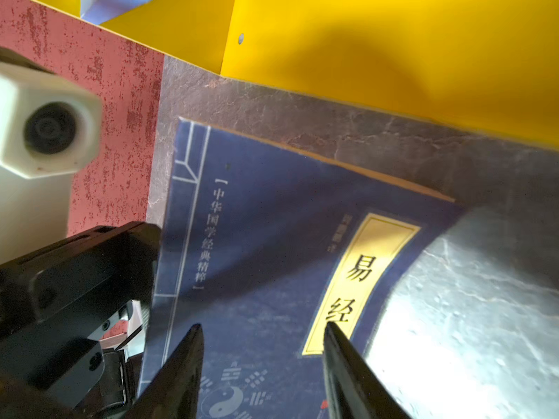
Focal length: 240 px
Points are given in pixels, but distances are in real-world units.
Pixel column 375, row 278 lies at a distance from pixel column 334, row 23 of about sixteen centimetres.
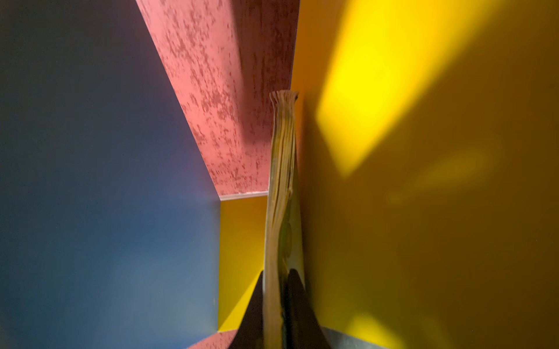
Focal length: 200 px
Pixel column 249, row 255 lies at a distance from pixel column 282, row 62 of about thirty centimetres.
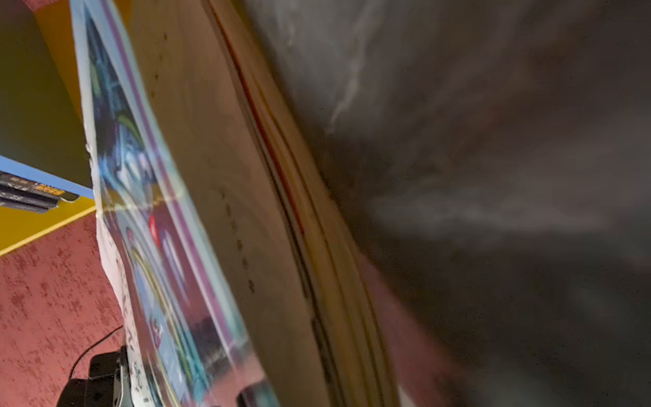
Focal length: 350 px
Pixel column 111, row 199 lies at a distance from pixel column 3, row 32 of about twenty-five centimetres.
